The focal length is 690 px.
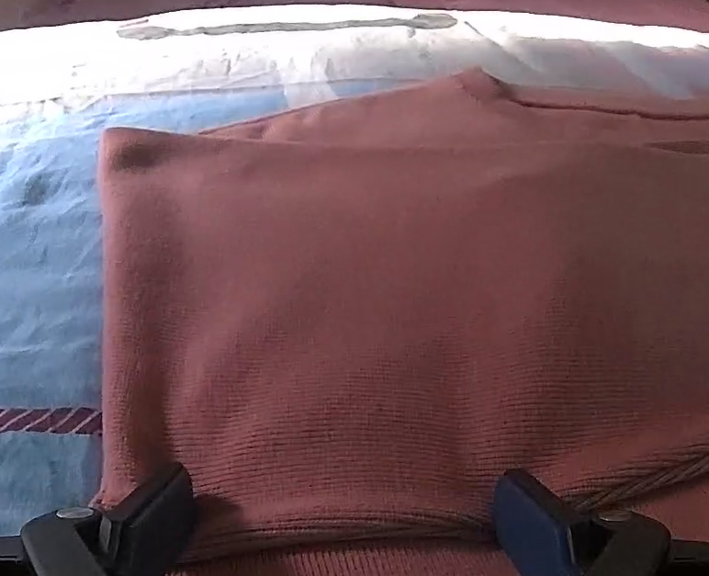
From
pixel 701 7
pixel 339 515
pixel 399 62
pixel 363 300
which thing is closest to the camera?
pixel 339 515

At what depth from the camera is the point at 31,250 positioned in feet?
0.75

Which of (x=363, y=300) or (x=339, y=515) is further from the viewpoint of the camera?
(x=363, y=300)

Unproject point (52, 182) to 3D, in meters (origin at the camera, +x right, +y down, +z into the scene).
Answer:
(-0.123, -0.045, 0.264)

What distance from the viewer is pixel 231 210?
21.7 centimetres

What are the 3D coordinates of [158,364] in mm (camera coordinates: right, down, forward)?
(-48, 19, 166)

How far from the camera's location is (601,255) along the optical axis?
0.20 meters

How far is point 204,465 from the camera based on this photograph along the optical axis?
0.14 m

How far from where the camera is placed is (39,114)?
1.051 ft

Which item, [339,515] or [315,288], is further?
[315,288]

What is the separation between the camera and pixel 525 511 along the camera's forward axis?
0.12 metres

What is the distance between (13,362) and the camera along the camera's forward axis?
184mm

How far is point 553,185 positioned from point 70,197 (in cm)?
18.0

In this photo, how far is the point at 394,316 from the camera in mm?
175

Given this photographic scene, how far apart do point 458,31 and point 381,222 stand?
0.27m

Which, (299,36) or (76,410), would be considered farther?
(299,36)

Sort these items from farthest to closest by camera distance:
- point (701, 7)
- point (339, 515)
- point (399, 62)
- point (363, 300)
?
point (701, 7) > point (399, 62) > point (363, 300) > point (339, 515)

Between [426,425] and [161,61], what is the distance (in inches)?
12.36

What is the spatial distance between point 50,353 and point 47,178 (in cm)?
10.9

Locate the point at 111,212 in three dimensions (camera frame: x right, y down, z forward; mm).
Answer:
(-81, -26, 222)

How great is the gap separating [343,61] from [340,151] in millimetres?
148

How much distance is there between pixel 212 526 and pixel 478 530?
5.5cm

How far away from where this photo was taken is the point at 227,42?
1.351ft
